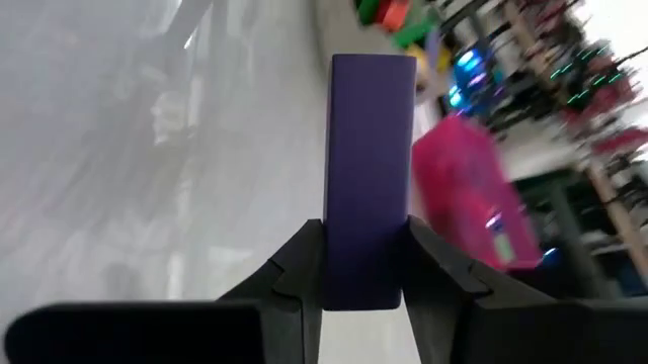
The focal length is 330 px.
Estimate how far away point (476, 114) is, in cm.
323.8
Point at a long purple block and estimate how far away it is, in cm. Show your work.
Location: (372, 77)
Opposite edges: (362, 310), (373, 54)
Span in the image = √((373 − 362)² + (310 − 54)²) = 256 px
Actual span ≈ 7.4 cm
Distance from the camera = focal length × actual span ÷ span in the image = 330 × 7.4 ÷ 256 = 9.5 cm
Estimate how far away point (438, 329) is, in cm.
7.2
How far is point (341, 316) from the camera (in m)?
0.248
